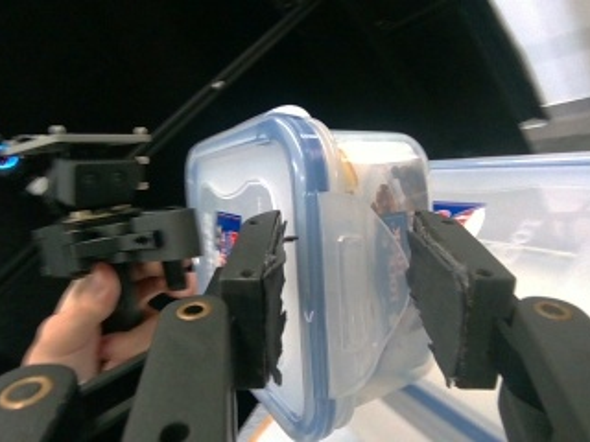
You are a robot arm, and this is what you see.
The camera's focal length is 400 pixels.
Operator: does the small container at (329,267) sit further than 5 centimetres away from the lens
Robot: yes
